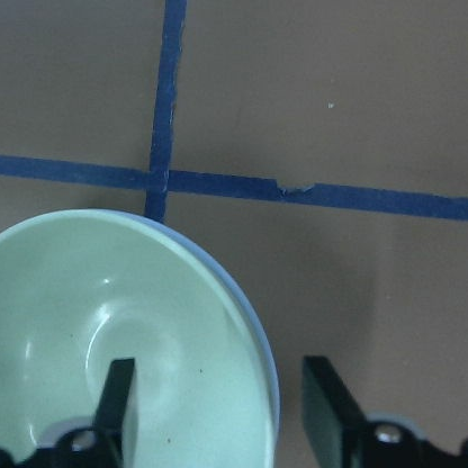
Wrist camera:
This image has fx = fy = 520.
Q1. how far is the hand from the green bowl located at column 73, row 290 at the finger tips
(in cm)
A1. 9.4

